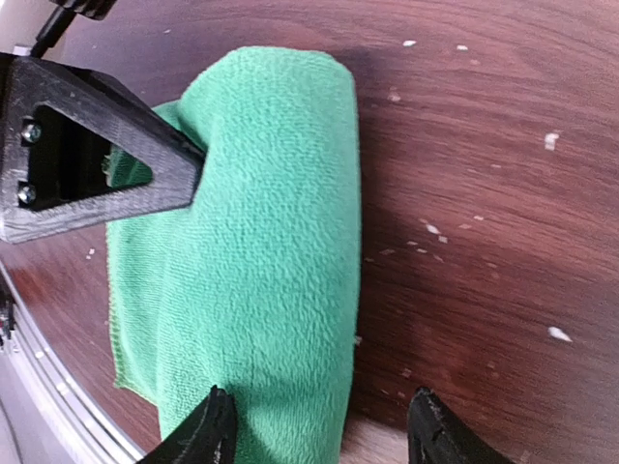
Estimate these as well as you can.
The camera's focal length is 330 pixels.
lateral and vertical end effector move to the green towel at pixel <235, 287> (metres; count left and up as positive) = [0.024, 0.036]
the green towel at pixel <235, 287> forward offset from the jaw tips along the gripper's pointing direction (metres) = 0.014
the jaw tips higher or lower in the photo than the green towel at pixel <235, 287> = lower
